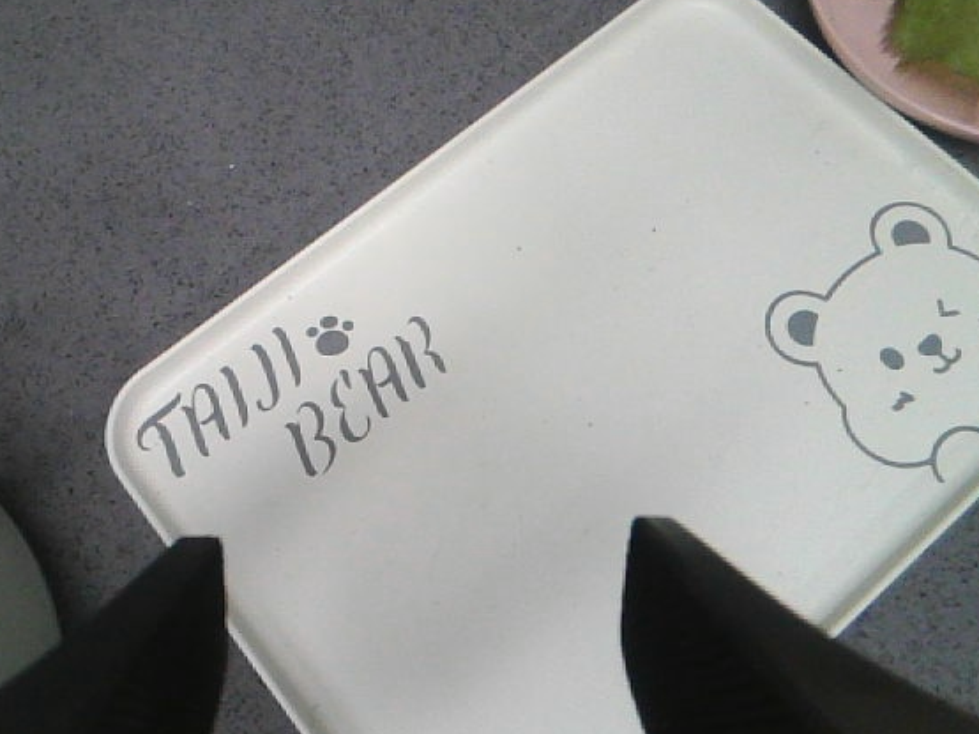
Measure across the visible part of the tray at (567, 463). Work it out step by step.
True span ≈ 37.7 cm
Endpoints: (268, 686), (963, 171)
Span in the image = √((963 - 268)² + (686 - 171)²) = 865 px
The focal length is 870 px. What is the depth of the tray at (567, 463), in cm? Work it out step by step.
Distance = focal length · true span / span in the image = 870 · 37.7 / 865 = 37.9 cm
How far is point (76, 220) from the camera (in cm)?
42.6
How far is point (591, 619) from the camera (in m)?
0.350
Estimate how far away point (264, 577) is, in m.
0.360
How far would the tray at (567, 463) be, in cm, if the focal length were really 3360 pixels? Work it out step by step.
Distance = focal length · true span / span in the image = 3360 · 37.7 / 865 = 146.4 cm
